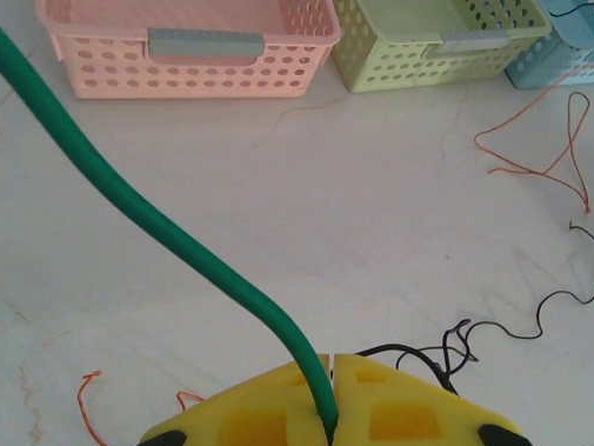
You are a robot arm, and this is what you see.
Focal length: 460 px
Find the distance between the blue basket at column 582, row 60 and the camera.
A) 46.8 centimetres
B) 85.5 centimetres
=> A
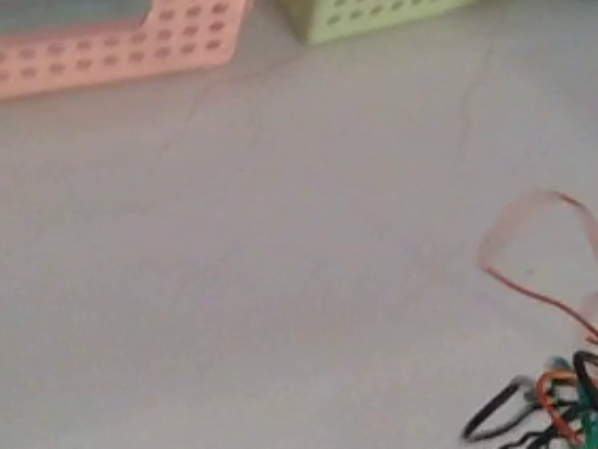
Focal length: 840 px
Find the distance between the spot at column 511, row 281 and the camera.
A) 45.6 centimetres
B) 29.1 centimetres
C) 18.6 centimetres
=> A
